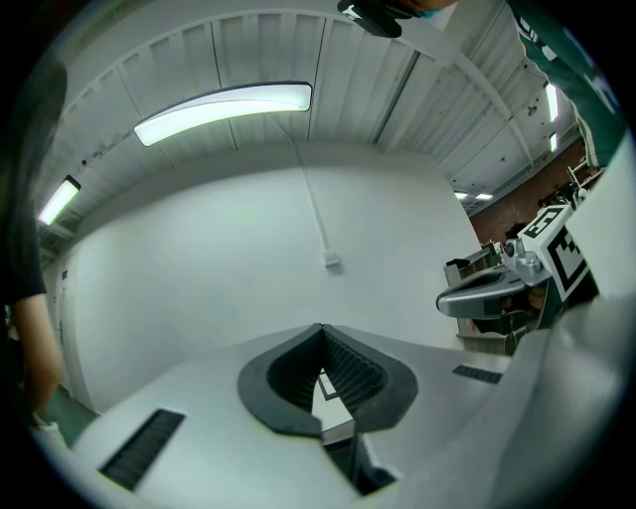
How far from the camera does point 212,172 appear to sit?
1.09 m

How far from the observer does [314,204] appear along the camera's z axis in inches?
43.99

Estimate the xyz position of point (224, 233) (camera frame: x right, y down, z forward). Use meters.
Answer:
(-0.660, -0.134, 0.944)

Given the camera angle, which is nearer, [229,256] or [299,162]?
[229,256]

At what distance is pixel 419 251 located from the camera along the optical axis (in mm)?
1130

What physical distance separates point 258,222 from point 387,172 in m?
1.35

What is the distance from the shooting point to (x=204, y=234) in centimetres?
91.8

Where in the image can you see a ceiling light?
(224, 100)

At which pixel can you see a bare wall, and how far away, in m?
[248, 249], 0.937 m

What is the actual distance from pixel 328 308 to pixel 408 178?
1.59 metres

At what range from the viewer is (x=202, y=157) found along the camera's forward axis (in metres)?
1.12

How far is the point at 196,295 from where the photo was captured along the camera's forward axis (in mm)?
787

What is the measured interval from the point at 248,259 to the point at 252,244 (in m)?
0.11

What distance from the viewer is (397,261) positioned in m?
1.06

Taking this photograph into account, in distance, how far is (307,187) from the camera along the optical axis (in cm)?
116.3

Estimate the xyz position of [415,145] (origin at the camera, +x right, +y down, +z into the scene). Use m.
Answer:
(1.295, -1.422, 1.535)

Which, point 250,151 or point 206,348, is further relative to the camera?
point 250,151

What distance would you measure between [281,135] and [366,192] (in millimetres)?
984

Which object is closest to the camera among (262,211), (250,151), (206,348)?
(206,348)
